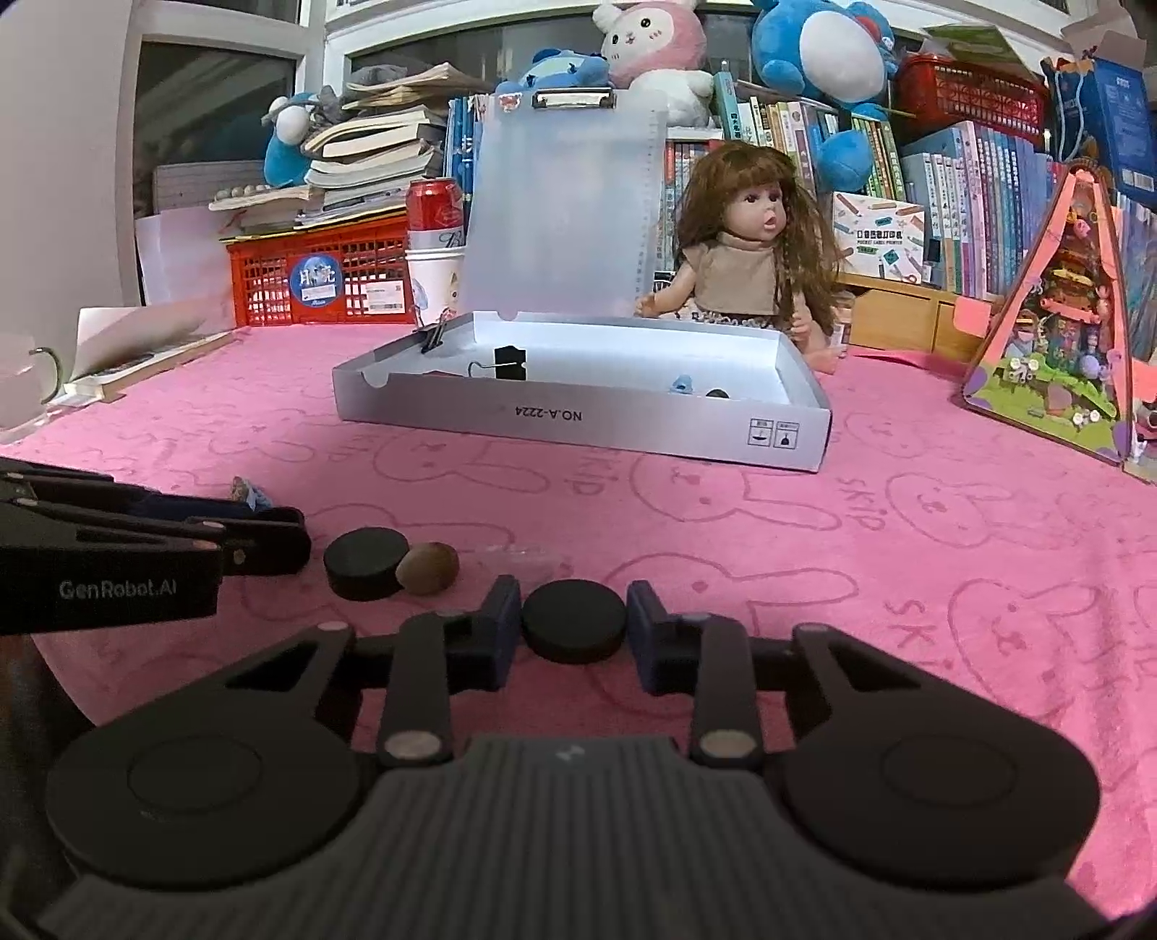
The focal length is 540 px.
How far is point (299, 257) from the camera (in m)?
0.667
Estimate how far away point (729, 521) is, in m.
0.226
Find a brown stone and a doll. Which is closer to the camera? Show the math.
Brown stone: pixel (427, 569), depth: about 17.6 cm
Doll: pixel (757, 249), depth: about 48.0 cm
Comparison: 17.6 < 48.0
Answer: brown stone
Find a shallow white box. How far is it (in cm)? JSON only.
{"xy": [596, 406], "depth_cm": 28.0}
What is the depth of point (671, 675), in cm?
9.3
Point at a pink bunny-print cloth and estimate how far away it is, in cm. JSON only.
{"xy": [966, 543], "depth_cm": 20.2}
